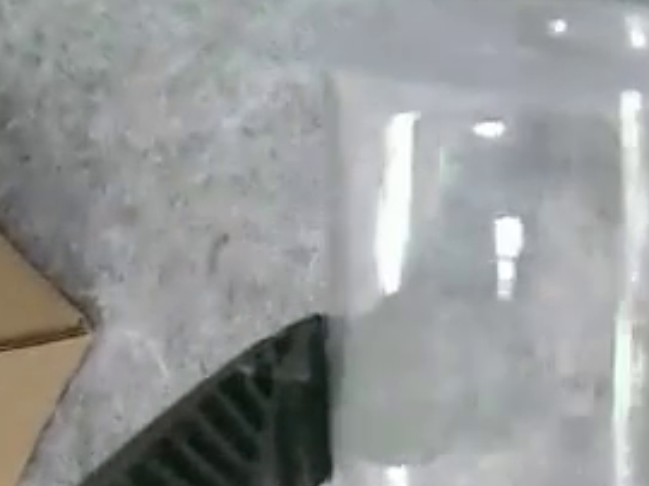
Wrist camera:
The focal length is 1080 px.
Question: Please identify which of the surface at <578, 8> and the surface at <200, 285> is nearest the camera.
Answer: the surface at <578, 8>

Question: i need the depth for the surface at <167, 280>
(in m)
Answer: about 0.221m

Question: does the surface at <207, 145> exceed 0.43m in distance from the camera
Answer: no

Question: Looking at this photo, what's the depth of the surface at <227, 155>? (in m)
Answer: about 0.212m

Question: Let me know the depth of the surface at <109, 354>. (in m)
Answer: about 0.230m

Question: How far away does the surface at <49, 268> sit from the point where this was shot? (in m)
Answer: about 0.240m

